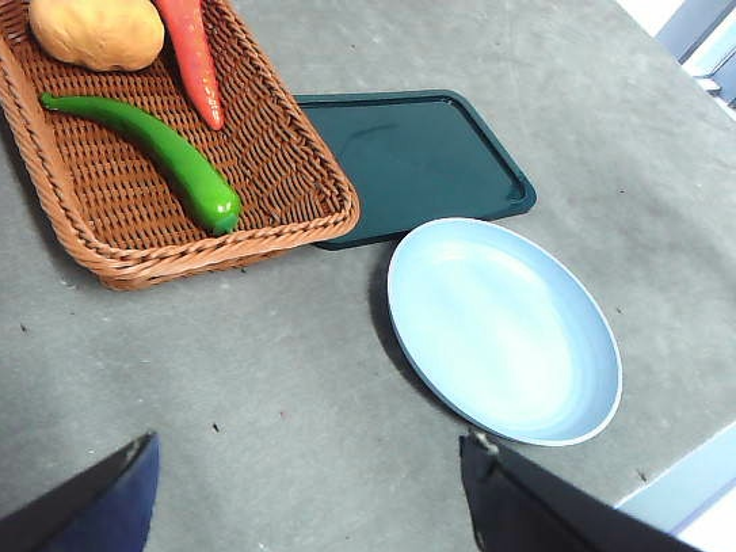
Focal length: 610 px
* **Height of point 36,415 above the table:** 0.0 cm
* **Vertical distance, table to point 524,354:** 0.0 cm
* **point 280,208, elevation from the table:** 1.9 cm
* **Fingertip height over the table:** 21.5 cm
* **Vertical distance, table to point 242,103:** 3.4 cm
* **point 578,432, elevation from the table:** 1.5 cm
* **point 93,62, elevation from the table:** 2.6 cm
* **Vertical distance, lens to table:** 33.3 cm
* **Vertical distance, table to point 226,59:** 3.9 cm
